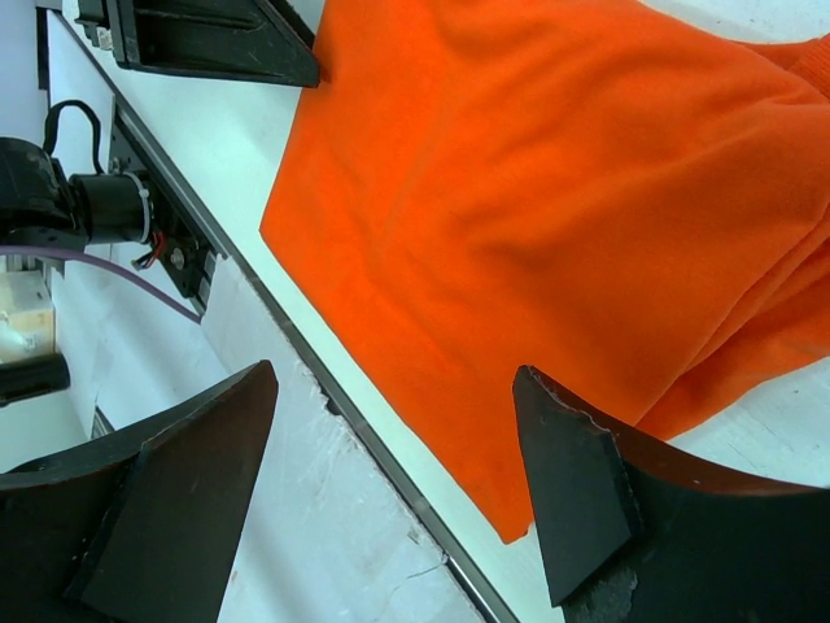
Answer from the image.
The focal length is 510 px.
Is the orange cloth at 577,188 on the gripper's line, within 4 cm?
no
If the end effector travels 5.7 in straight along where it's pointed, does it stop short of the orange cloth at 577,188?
no
